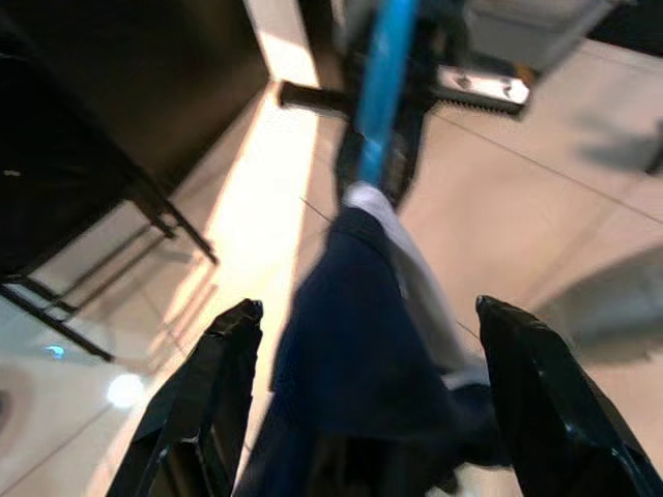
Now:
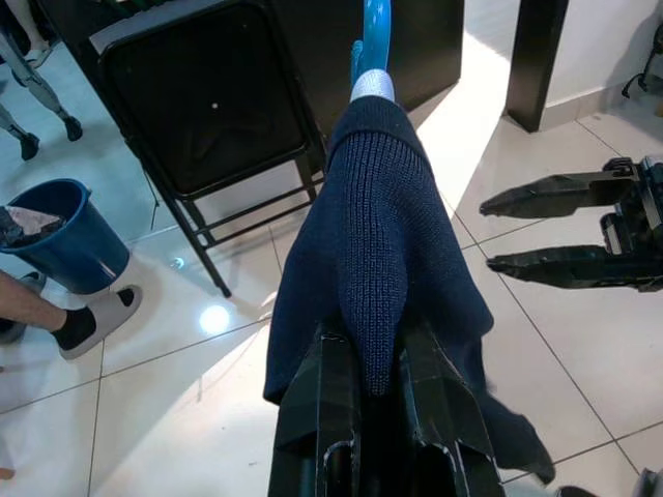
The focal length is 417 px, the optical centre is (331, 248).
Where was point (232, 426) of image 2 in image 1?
hidden
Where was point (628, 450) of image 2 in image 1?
hidden
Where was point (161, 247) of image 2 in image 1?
[13, 343]
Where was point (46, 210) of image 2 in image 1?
out of view
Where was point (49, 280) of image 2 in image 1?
out of view
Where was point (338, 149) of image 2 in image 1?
on the gripper
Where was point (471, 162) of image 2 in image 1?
[304, 149]
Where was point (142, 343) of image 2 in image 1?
[28, 449]
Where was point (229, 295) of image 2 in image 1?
[111, 358]
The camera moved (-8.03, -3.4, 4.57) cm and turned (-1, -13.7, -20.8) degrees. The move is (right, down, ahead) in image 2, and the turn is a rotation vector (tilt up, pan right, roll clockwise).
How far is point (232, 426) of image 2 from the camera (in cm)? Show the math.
Match in image 1: hidden, so can't triangulate
Estimated depth ≈ 91.3 cm
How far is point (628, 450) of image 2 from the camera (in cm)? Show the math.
Match in image 1: hidden, so can't triangulate
Estimated depth ≈ 78.7 cm
